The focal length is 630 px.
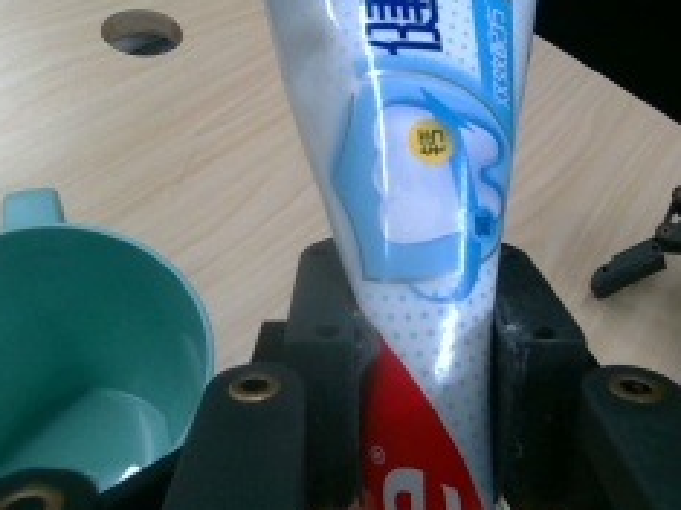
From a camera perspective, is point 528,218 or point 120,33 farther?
point 120,33

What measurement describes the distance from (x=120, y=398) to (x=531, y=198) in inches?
10.13

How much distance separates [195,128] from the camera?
1.177 ft

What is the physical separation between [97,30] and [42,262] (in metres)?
0.26

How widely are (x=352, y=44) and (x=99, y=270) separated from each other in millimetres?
148

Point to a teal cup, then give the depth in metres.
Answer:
[10, 381], 0.218 metres

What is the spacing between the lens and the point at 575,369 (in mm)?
72

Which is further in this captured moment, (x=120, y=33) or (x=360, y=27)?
(x=120, y=33)

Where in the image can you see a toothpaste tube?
(418,192)

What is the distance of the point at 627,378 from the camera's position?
0.07 m

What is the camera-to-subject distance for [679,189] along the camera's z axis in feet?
1.06

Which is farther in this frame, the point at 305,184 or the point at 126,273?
the point at 305,184

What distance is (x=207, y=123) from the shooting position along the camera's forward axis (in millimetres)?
364

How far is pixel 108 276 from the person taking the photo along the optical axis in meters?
0.20

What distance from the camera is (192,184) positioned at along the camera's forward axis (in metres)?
0.33

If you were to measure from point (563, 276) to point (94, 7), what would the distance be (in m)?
0.34

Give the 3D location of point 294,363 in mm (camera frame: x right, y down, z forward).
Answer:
(-5, 13, 73)

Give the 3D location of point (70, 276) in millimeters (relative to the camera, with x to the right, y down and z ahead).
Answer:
(-84, 7, 198)

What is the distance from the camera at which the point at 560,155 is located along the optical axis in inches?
16.22
